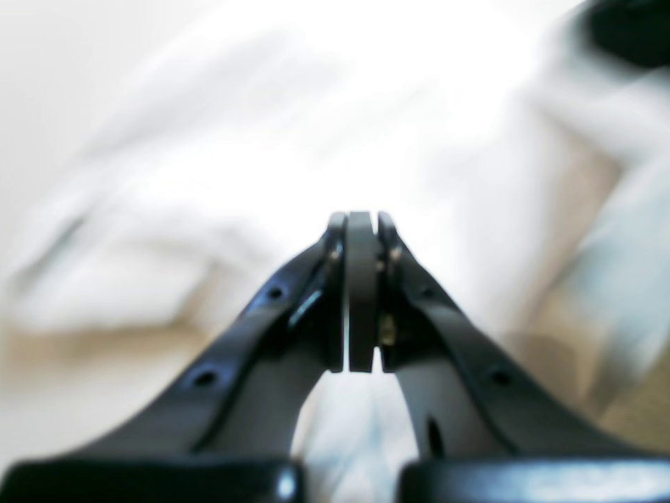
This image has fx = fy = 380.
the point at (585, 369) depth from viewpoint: 21.3 centimeters
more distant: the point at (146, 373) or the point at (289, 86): the point at (289, 86)
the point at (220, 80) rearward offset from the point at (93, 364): 5.7 centimeters
